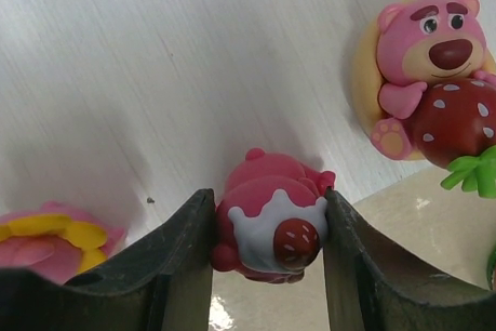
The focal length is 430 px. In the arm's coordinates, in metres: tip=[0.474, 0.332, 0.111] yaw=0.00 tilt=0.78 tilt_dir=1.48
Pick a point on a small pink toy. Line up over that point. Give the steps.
Small pink toy: pixel (271, 209)
Spot straight below the gripper: (268, 191)
Gap right in the image: about -0.001 m
Gap up in the image: about 0.001 m
Image right, in the arm's axes = (cos(yaw), sin(yaw)) = (cos(0.00), sin(0.00)) = (1.000, 0.000)
Image up, in the arm's axes = (-sin(yaw), cos(yaw)) = (0.000, 1.000)
Move = gap right * image right + gap up * image up = -0.001 * (1.000, 0.000) + 0.001 * (0.000, 1.000) = (-0.001, 0.001) m
Goal = tip + move = (0.474, 0.332) + (-0.001, 0.001) = (0.473, 0.333) m
Distance to move = sqrt((-0.001)^2 + 0.001^2) = 0.001 m
Lined up already (within 0.02 m)? 0.001 < 0.02, so yes
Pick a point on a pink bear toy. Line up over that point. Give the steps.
Pink bear toy: pixel (432, 42)
Spot straight below the gripper: (268, 191)
Gap right in the image: about 0.053 m
Gap up in the image: about 0.051 m
Image right, in the arm's axes = (cos(yaw), sin(yaw)) = (cos(0.00), sin(0.00)) = (1.000, 0.000)
Image up, in the arm's axes = (-sin(yaw), cos(yaw)) = (0.000, 1.000)
Move = gap right * image right + gap up * image up = 0.053 * (1.000, 0.000) + 0.051 * (0.000, 1.000) = (0.053, 0.051) m
Goal = tip + move = (0.474, 0.332) + (0.053, 0.051) = (0.527, 0.383) m
Distance to move = sqrt(0.053^2 + 0.051^2) = 0.074 m
Lined up already (within 0.02 m)? 0.074 >= 0.02, so no
